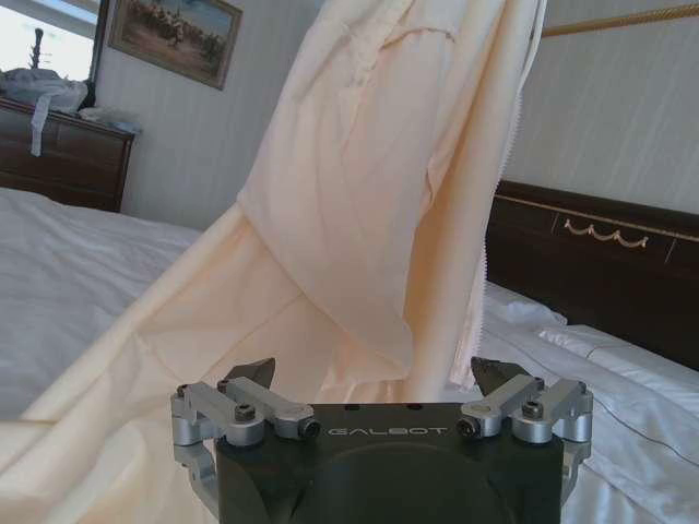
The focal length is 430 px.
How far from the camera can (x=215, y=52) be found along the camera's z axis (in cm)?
328.5

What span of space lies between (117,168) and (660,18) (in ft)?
9.826

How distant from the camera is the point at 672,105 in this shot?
1.700 meters

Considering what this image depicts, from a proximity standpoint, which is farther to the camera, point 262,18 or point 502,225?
point 262,18

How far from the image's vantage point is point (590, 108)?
1967 mm

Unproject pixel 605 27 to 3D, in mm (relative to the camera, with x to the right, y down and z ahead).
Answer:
(1161, -1099, 1955)

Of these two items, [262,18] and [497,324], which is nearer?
[497,324]

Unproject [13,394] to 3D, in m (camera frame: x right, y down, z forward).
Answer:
(-0.389, 0.146, 0.491)

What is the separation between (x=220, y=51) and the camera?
3.303m

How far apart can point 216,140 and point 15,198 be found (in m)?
2.366

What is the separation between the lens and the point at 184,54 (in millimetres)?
3176

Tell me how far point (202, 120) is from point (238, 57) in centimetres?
57.7

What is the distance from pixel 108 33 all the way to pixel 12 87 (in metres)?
0.759

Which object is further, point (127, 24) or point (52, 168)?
point (127, 24)

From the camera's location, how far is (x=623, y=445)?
78.0 centimetres

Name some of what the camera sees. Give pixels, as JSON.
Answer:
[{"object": "hanging cloth", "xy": [371, 197]}]

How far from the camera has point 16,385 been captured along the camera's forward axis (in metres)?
0.506

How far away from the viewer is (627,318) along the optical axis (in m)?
1.695
